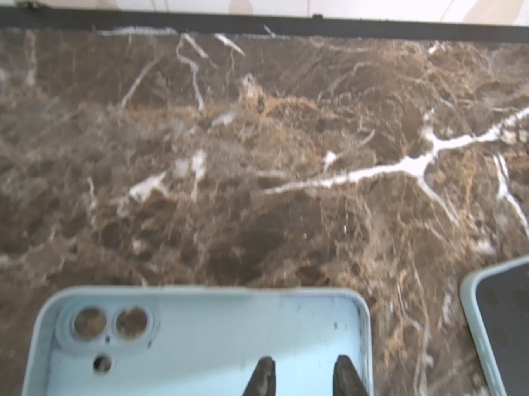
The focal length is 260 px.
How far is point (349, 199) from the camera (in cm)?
15.8
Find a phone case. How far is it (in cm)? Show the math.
Pixel: (135, 386)
Opposite edges: (26, 371), (371, 371)
Size in pixels = 371 - 26 = 345 px
Physical size ~ 15.3 cm
Depth = focal length * physical size / size in pixels = 260 * 15.3 / 345 = 11.5 cm
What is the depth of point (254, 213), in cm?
14.6
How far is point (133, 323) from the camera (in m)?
0.123
